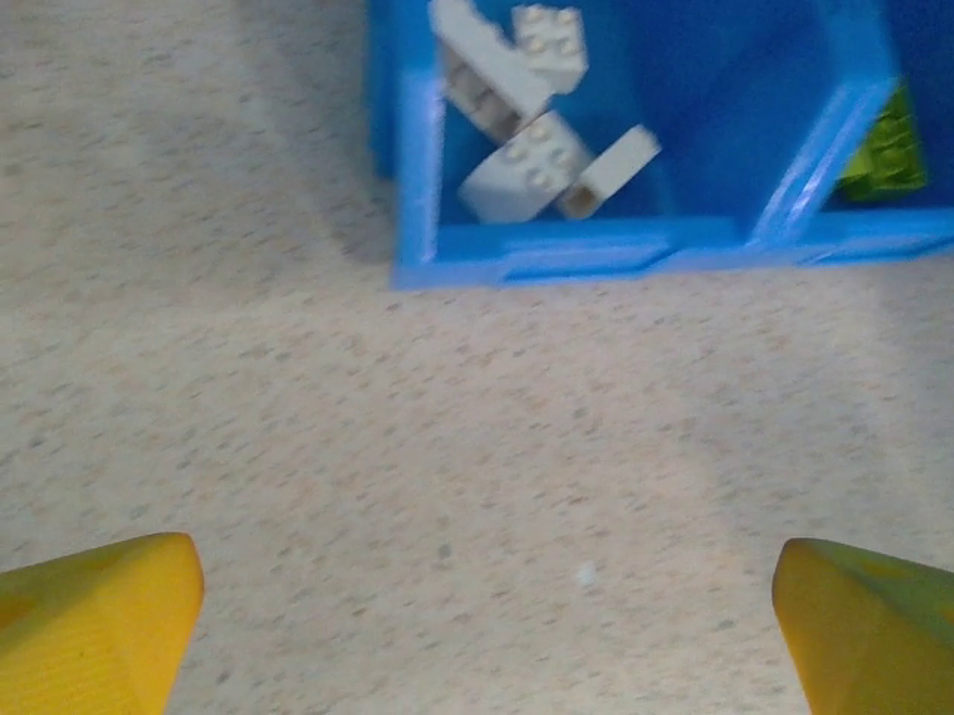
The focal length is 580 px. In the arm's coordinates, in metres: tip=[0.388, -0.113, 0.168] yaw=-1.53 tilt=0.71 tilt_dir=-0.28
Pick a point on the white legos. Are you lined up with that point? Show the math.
White legos: at (522, 142)
Where the gripper would land if lowered straight down: (391, 511)
Offset right in the picture ≈ 0.050 m
Offset up in the picture ≈ 0.159 m
Picture right, in the arm's axes = (cos(yaw), sin(yaw)) = (cos(-1.53), sin(-1.53)) = (0.041, -0.999)
Picture up, in the arm's axes = (-sin(yaw), cos(yaw)) = (0.999, 0.041)
Move = offset right × picture right + offset up × picture up = 0.050 × (0.041, -0.999) + 0.159 × (0.999, 0.041) = (0.161, -0.043) m
Target = tip + move = (0.388, -0.113) + (0.161, -0.043) = (0.549, -0.156) m
Distance to move = √(0.161² + (-0.043)²) = 0.167 m
Lined up (within 0.02 m)? 0.167 ≥ 0.02, so no
